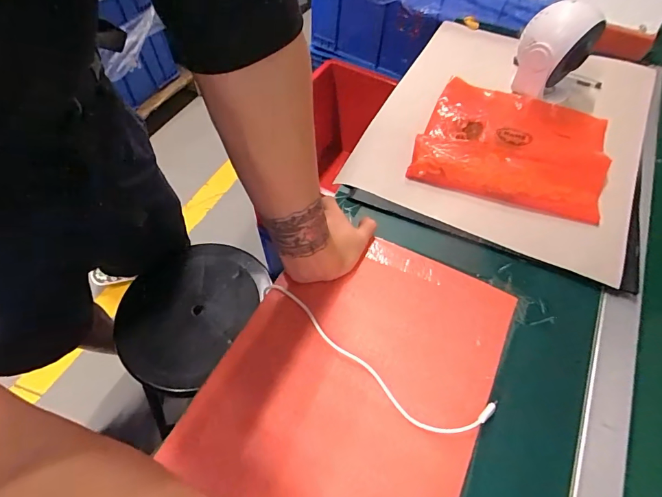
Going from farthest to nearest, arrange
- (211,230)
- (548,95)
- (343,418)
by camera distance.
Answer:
(211,230) > (548,95) > (343,418)

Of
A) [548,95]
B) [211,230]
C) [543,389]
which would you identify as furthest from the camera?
[211,230]

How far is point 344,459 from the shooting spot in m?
0.350

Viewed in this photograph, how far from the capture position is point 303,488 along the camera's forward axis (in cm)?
34.2

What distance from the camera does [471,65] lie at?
0.815 meters

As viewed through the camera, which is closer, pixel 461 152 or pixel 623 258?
pixel 623 258

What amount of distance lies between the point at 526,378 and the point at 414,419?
0.465 ft

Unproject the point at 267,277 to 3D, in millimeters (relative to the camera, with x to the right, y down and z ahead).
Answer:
(-131, 60, 803)

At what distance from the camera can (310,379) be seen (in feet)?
1.286

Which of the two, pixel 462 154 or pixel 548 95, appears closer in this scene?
pixel 462 154

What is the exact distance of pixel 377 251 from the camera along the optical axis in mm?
475

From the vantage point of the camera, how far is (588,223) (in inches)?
19.73

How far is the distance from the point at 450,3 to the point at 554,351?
28.05 inches

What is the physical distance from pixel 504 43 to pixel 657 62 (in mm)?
257

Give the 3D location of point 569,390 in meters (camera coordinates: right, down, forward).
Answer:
(0.244, 0.146, 0.399)

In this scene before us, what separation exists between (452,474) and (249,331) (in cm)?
24.3

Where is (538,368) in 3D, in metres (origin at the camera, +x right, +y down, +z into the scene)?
(0.223, 0.129, 0.418)

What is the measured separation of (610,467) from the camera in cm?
35.1

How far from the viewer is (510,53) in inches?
29.35

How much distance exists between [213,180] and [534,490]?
1.333 metres

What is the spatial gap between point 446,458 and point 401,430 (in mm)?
46

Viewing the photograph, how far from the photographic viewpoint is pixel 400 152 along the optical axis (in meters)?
0.565
